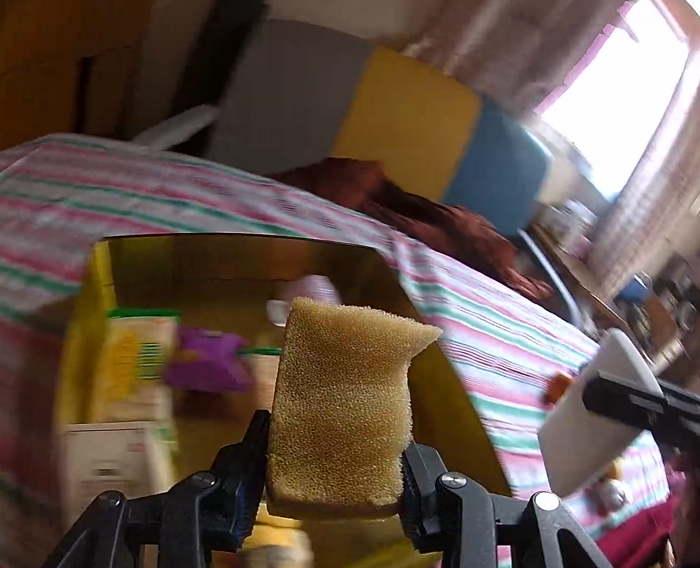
depth check: the sponge at (345, 412) vs point (329, 171), which is farther I'd go with point (329, 171).
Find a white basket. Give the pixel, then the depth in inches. I don't see the white basket anywhere in the frame.
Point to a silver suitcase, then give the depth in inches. I'd need a view that shows the silver suitcase, and this one doesn't.
Where in the image do you see any box, and how far from the camera (in inches)? (250, 260), 12in
